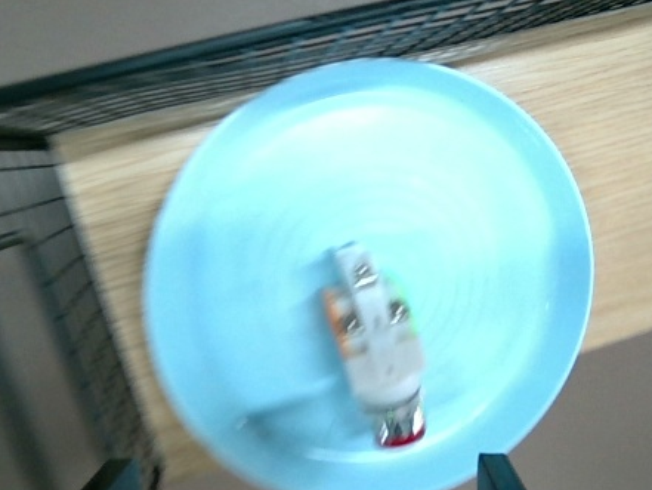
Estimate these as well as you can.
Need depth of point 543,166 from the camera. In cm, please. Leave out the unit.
23.8
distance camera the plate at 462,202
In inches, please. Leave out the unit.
9.6
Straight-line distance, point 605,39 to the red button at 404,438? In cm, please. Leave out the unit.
19.3
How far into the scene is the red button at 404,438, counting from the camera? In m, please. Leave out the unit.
0.227
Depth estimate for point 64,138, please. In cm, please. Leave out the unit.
21.7
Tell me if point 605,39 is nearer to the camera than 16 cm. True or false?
false
